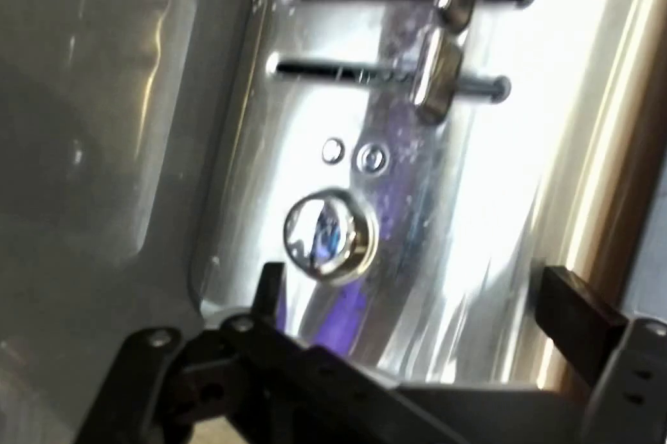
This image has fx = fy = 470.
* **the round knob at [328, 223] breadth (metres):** 0.042
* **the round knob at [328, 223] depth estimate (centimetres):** 19.8
